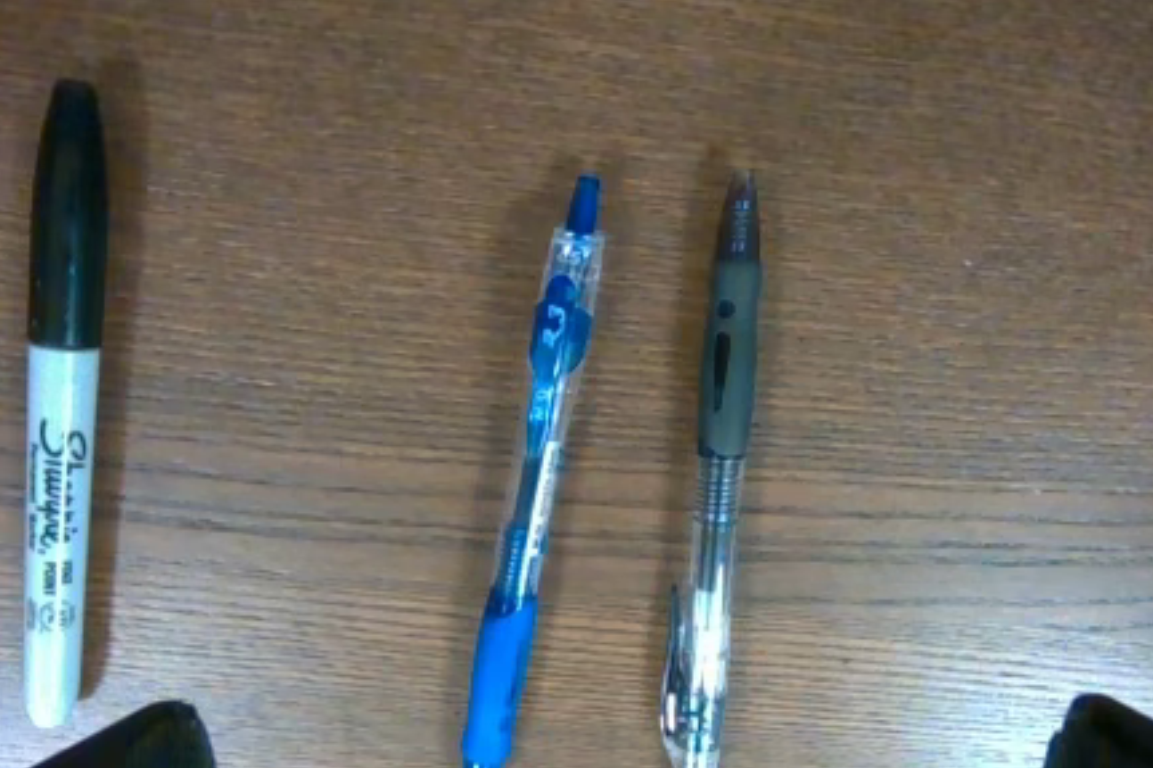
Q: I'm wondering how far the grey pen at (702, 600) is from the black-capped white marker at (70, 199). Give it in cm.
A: 14.9
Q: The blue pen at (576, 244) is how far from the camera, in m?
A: 0.170
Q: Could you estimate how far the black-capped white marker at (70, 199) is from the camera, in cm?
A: 16.4
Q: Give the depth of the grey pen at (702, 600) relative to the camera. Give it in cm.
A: 19.0
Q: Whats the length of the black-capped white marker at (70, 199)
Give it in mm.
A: 136
